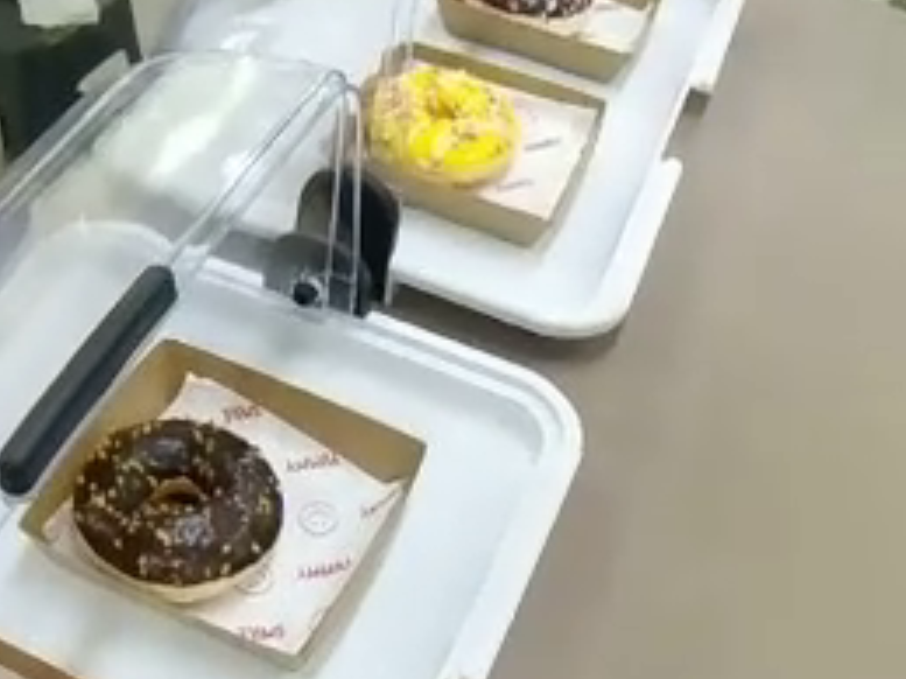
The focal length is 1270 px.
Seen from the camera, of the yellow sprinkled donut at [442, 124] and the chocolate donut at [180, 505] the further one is the yellow sprinkled donut.
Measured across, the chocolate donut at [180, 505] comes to 3.5 inches.
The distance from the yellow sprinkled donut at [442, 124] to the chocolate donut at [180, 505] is 12.3 inches.
